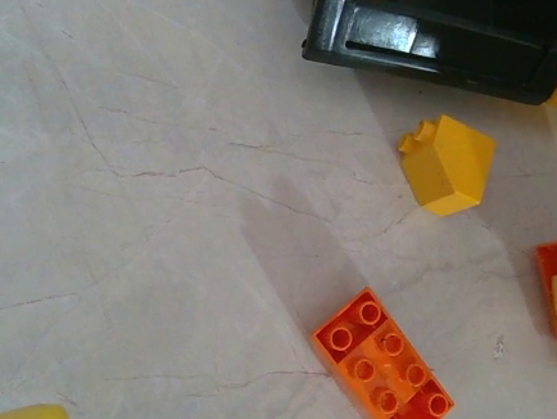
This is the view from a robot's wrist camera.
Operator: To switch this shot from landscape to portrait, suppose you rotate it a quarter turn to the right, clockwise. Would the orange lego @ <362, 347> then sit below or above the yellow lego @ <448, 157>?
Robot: above
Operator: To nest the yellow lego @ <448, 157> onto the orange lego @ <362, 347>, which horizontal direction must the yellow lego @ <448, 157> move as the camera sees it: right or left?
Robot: left
